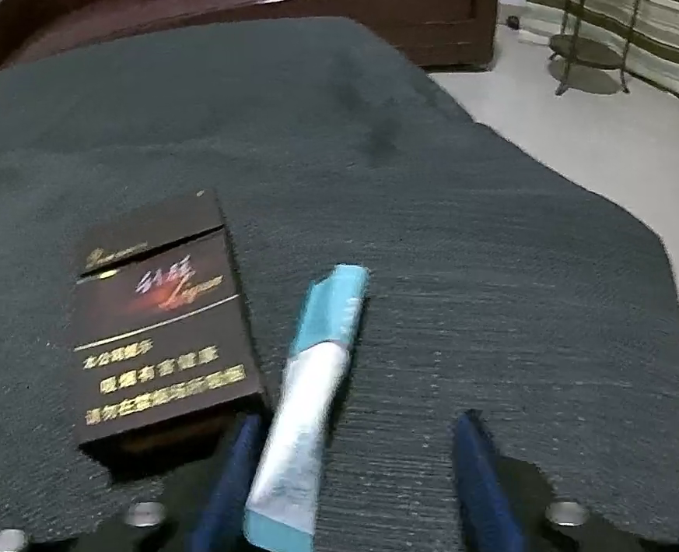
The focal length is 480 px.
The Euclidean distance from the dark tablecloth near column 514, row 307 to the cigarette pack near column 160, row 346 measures 11cm.
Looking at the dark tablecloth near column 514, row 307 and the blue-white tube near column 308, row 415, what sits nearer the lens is the blue-white tube.
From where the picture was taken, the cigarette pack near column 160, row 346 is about 12cm away.
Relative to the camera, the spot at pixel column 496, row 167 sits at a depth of 22cm.
